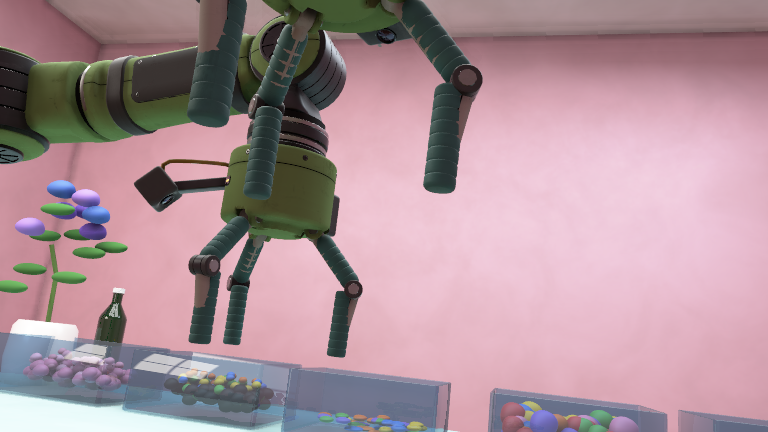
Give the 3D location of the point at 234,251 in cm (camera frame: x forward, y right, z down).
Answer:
(319.1, -82.3, 19.5)

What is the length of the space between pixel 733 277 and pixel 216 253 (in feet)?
9.27

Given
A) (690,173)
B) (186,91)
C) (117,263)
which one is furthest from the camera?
(117,263)

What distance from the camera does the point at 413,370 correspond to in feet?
9.28

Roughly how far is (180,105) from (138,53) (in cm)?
361.0

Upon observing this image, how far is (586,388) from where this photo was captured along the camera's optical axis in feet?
8.67

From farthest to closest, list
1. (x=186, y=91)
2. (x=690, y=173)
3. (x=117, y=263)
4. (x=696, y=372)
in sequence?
1. (x=117, y=263)
2. (x=690, y=173)
3. (x=696, y=372)
4. (x=186, y=91)

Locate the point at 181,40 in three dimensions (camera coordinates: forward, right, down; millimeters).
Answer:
(3598, -1257, -1089)

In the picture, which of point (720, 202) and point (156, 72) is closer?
point (156, 72)

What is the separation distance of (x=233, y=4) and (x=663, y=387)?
2.83 metres

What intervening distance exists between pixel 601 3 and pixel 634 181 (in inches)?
34.38

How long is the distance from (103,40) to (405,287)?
253.4 centimetres

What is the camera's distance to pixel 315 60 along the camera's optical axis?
1.448 feet

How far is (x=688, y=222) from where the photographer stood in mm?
2725

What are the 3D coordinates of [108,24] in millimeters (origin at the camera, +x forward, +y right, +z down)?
(3502, -1664, -1156)

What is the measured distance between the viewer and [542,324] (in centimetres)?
275.3

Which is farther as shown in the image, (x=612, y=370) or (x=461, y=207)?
(x=461, y=207)

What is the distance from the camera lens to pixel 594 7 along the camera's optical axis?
282.9cm

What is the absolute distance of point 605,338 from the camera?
8.787 ft

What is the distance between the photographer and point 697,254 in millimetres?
2682

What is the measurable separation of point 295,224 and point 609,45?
301.4 cm

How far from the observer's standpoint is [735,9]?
8.950 ft

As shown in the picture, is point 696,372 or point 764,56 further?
point 764,56
